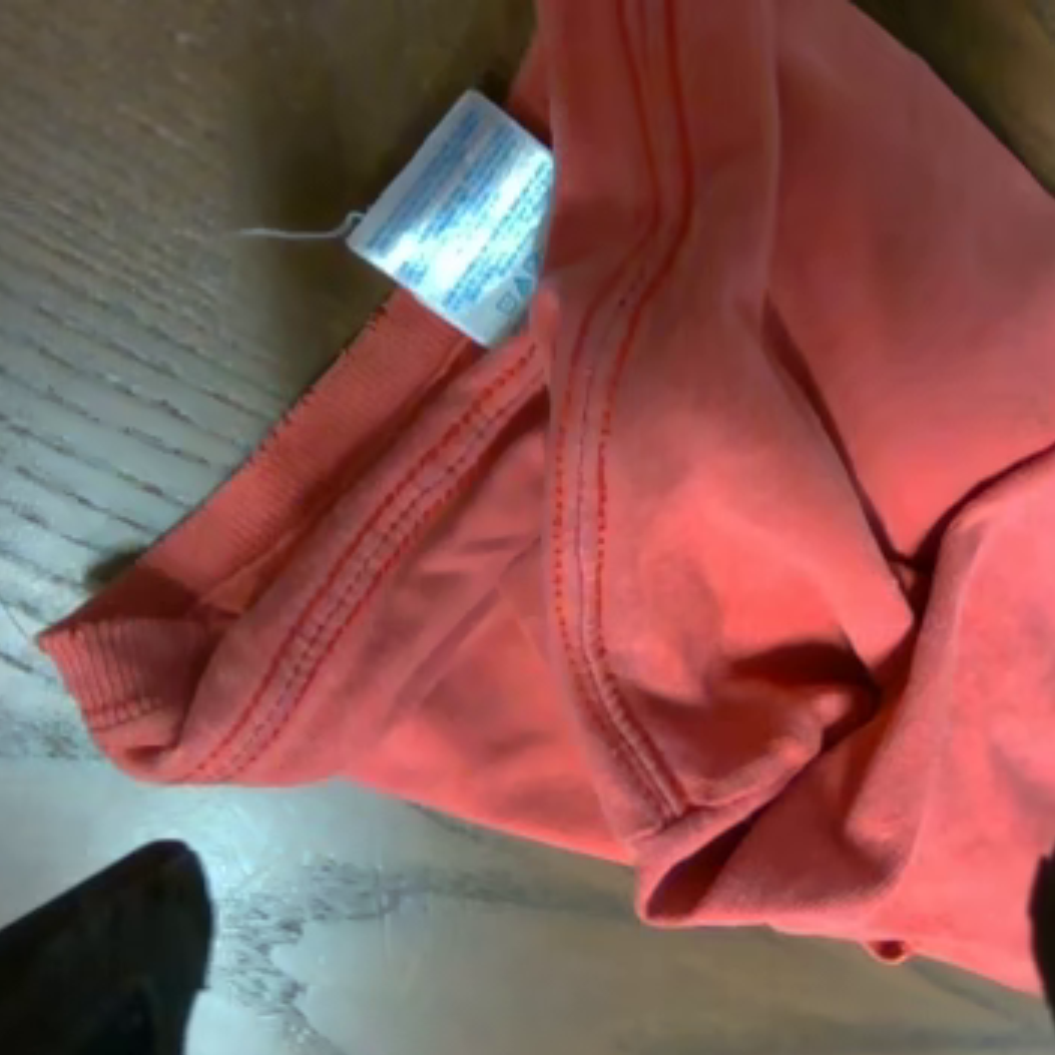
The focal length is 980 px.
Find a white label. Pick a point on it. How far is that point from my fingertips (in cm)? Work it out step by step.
Where the fingertips would meet: at (615, 889), depth ~ 9.5 cm
White label: at (458, 205), depth ~ 15.5 cm
Forward = object depth - fingertip depth = 15.5 - 9.5 = 6.0 cm
Right of the fingertips ~ -2.6 cm
Down from the fingertips ~ -8.8 cm
Distance = sqrt(forward**2 + right**2 + down**2) = sqrt(6.0**2 + (-2.6)**2 + (-8.8)**2) = 11.0 cm
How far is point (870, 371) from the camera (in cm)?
17.3
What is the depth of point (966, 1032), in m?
0.257
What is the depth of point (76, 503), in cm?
16.3
